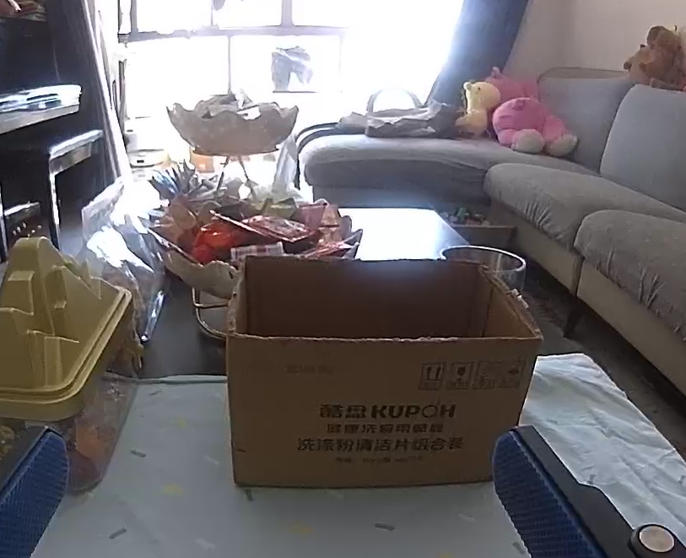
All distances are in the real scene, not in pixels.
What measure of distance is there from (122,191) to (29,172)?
150.0 cm

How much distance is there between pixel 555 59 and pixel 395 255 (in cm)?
257.9

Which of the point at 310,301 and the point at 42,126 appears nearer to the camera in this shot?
the point at 310,301

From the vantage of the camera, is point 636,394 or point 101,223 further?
point 636,394

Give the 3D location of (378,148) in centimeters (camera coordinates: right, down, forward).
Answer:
(14.8, -52.0, 203.2)

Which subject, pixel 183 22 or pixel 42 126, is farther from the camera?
pixel 183 22

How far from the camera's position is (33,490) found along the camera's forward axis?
8.3cm

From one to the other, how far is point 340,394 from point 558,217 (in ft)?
4.498

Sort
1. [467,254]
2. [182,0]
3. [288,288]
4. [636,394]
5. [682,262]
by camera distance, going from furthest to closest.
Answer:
[182,0] > [636,394] > [682,262] > [467,254] > [288,288]

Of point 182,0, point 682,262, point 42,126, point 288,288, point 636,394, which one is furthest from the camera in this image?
point 182,0

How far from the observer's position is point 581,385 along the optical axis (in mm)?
560

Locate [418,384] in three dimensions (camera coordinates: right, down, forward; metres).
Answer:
(0.056, 0.076, 0.369)

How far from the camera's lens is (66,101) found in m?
2.133

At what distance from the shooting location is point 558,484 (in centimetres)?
8.7

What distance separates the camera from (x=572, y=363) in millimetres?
612

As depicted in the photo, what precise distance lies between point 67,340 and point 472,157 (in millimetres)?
1934

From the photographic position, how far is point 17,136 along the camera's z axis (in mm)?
1905

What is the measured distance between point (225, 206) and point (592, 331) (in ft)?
4.271

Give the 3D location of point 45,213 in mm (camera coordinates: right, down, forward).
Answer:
(-1202, -271, 1858)

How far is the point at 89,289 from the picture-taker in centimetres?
43.5

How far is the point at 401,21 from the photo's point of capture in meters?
3.688

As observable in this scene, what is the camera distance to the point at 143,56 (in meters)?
3.787

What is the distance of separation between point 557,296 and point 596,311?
0.392m
